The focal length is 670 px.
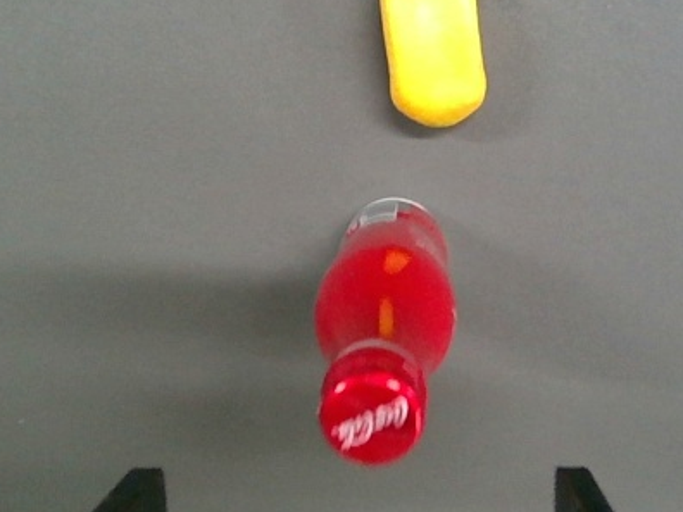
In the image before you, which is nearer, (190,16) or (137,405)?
(190,16)

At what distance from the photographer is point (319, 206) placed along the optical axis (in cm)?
34.2

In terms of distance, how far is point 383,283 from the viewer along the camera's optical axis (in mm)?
226

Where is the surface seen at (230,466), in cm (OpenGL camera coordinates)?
(-6.3, -12.0, -38.4)

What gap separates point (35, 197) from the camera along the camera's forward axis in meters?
0.354

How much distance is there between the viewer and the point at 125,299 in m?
0.364

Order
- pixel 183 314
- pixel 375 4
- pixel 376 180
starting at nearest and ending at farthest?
1. pixel 375 4
2. pixel 376 180
3. pixel 183 314

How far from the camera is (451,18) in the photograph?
0.892ft

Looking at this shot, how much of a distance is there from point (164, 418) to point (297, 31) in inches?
8.70

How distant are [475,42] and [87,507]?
33.6cm

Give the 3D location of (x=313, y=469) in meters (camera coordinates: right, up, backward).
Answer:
(-0.016, -0.122, -0.381)

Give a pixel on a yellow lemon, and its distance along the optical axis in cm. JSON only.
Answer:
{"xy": [432, 26], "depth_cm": 27.3}

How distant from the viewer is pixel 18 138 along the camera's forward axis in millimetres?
347

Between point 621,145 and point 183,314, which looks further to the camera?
point 183,314

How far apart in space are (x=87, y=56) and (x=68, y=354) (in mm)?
159

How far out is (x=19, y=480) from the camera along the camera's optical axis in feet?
1.304

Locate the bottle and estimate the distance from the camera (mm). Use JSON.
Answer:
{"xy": [382, 330], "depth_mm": 201}

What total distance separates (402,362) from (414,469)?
0.739ft

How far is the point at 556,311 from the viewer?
0.345 meters
